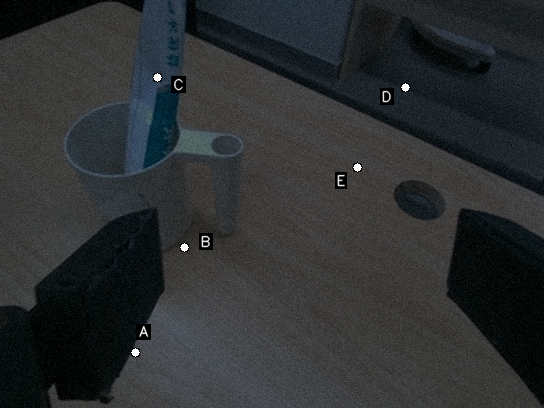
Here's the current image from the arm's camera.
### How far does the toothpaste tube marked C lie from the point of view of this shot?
0.237 meters

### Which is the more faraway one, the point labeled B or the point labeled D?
The point labeled D

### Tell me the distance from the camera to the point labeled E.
0.380 meters

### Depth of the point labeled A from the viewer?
0.254 meters

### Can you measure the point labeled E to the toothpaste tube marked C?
0.220 meters

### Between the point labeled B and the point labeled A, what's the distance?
0.088 meters

